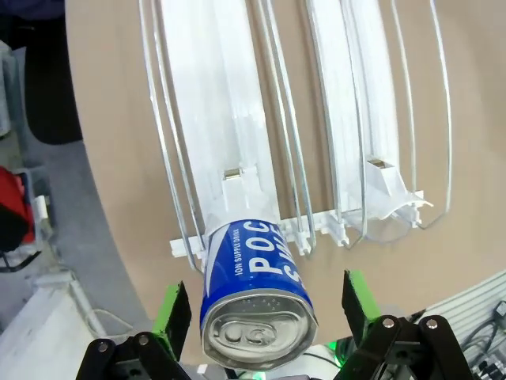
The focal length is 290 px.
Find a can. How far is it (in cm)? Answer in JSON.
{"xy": [258, 324], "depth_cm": 11.4}
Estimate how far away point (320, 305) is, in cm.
29.2
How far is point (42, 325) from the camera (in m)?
0.97
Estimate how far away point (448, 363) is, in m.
0.07
